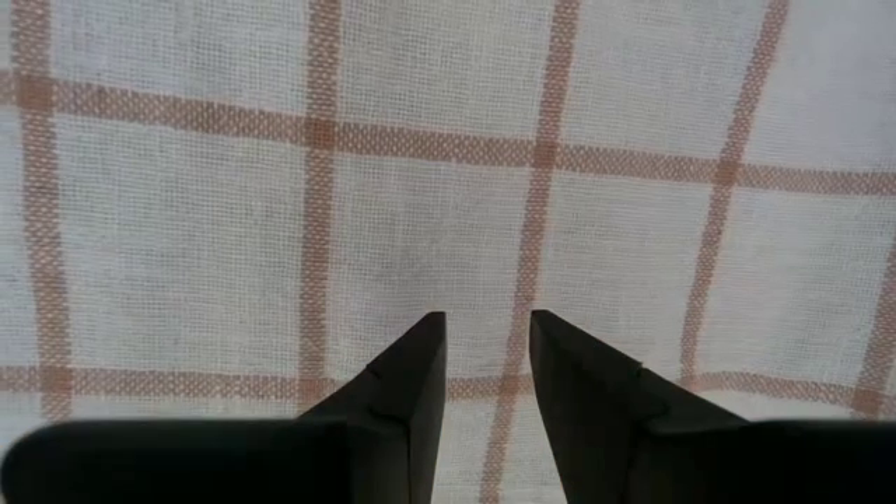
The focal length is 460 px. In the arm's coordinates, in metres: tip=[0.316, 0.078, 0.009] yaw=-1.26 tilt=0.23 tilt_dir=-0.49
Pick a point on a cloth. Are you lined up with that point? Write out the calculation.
Cloth: at (303, 170)
Where the gripper would land: (476, 311)
Error right in the picture ≈ -0.045 m
Error up in the picture ≈ 0.040 m
Picture right, in the arm's axes = (cos(yaw), sin(yaw)) = (cos(-1.26), sin(-1.26)) = (0.306, -0.952)
Picture up, in the arm's axes = (-sin(yaw), cos(yaw)) = (0.952, 0.306)
Move = error right × picture right + error up × picture up = -0.045 × (0.306, -0.952) + 0.040 × (0.952, 0.306) = (0.024, 0.055) m
New position = tip + move = (0.316, 0.078) + (0.024, 0.055) = (0.340, 0.133) m
Length of the move = √(0.024² + 0.055²) = 0.060 m
Lined up (within 0.02 m)? 0.060 ≥ 0.02, so no
